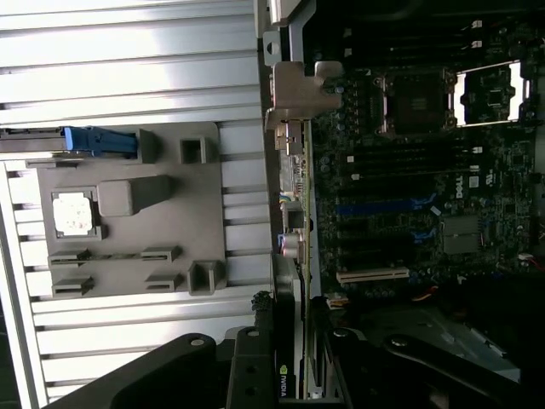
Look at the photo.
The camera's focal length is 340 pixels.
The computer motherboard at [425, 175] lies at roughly 39.8 centimetres from the camera.
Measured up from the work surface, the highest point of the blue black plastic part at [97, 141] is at 16.4 centimetres.
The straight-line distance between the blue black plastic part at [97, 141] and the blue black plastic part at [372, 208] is 29.9 centimetres.
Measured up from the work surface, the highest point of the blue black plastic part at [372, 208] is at 3.0 centimetres.
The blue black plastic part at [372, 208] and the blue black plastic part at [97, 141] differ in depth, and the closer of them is the blue black plastic part at [97, 141].
